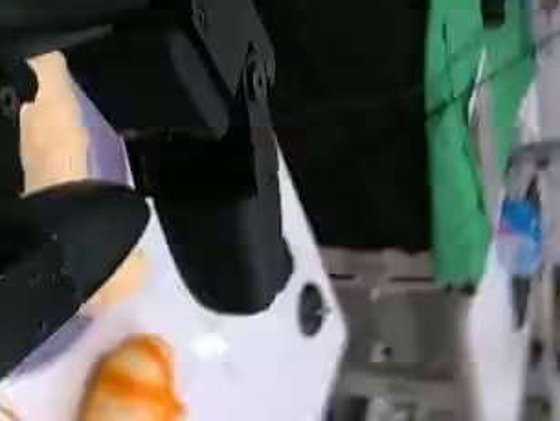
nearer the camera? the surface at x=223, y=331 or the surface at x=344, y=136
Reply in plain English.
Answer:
The surface at x=223, y=331 is in front.
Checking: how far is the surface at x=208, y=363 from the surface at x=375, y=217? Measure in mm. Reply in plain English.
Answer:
approx 429 millimeters
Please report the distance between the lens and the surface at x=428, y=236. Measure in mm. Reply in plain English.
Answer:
The camera is 912 millimeters from the surface at x=428, y=236.
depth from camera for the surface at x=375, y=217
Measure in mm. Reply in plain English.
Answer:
I'd say 935 millimeters.
